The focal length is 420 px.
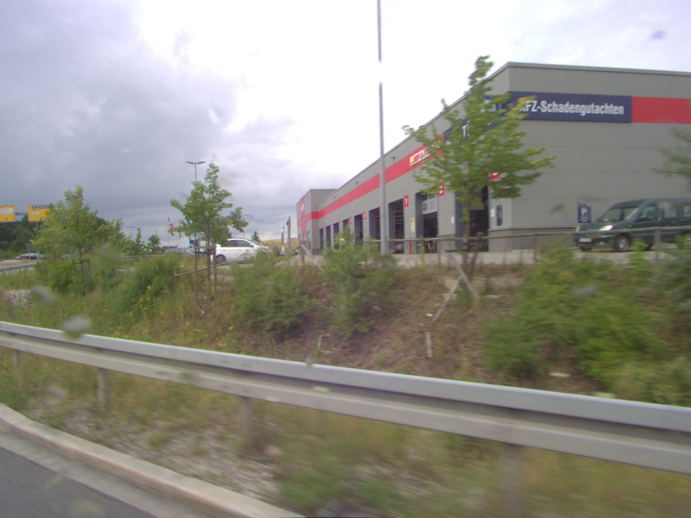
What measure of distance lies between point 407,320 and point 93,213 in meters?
18.0

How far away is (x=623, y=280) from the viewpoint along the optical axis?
8406 mm

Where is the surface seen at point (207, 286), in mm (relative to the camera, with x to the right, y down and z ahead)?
(-4832, 932, 14594)

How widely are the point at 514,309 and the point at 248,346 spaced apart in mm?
6870

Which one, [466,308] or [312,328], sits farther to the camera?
[312,328]

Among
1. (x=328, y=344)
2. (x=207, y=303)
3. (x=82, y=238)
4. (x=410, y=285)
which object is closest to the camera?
(x=328, y=344)

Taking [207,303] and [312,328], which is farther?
[207,303]

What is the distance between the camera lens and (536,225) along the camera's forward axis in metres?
16.9

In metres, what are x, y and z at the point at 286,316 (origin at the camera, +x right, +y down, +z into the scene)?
(-1.56, 1.44, 10.98)

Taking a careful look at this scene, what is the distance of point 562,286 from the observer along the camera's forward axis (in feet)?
27.1

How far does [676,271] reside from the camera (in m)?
7.39

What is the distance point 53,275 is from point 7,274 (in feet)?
59.8

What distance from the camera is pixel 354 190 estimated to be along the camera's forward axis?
131 feet

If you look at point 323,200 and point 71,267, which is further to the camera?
point 323,200

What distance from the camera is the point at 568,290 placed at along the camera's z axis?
8475 mm

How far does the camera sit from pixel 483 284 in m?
10.4

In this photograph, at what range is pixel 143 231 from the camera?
186ft

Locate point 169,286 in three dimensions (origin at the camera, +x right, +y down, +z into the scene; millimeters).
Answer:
(-6558, 981, 15491)

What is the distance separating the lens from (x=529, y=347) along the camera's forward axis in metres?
7.05

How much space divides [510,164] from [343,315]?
16.6 feet

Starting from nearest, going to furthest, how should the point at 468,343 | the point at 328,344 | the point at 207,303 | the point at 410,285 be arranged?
the point at 468,343 < the point at 328,344 < the point at 410,285 < the point at 207,303

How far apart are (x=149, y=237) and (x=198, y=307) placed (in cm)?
5849

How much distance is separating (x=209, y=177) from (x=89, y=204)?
35.0ft
